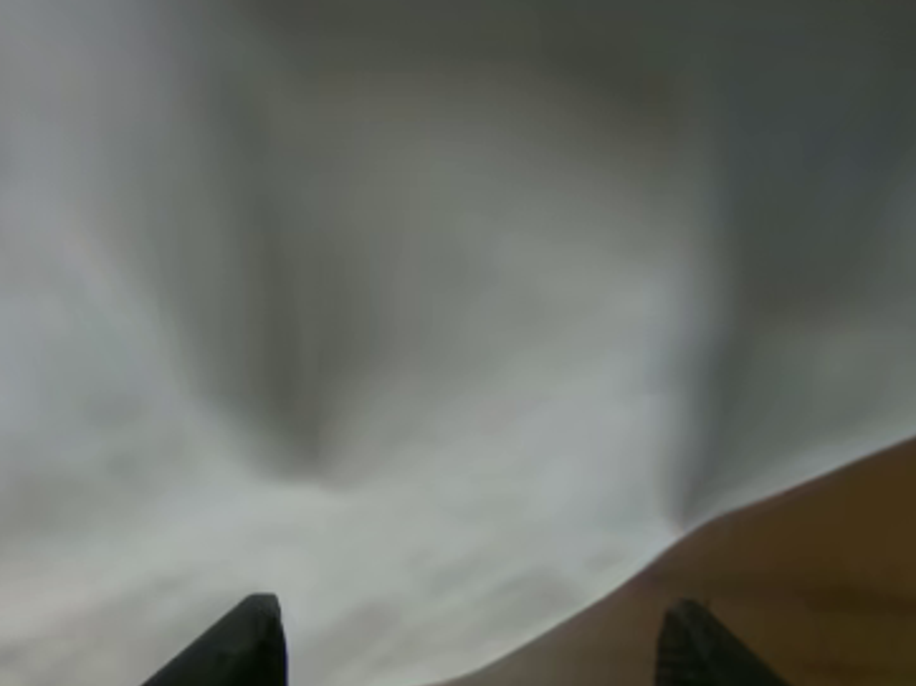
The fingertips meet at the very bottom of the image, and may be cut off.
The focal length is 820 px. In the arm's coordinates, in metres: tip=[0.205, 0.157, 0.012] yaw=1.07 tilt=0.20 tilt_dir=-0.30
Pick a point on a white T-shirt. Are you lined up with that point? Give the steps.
White T-shirt: at (428, 289)
Spot straight below the gripper: (466, 512)
Gap right in the image ≈ -0.004 m
Gap up in the image ≈ 0.037 m
Image right, in the arm's axes = (cos(yaw), sin(yaw)) = (cos(1.07), sin(1.07)) = (0.480, 0.877)
Image up, in the arm's axes = (-sin(yaw), cos(yaw)) = (-0.877, 0.480)
Move = gap right * image right + gap up * image up = -0.004 * (0.480, 0.877) + 0.037 * (-0.877, 0.480) = (-0.034, 0.014) m
New position = tip + move = (0.205, 0.157) + (-0.034, 0.014) = (0.171, 0.171) m
Distance to move = sqrt((-0.034)^2 + 0.014^2) = 0.037 m
Lined up (within 0.02 m)? 0.037 >= 0.02, so no
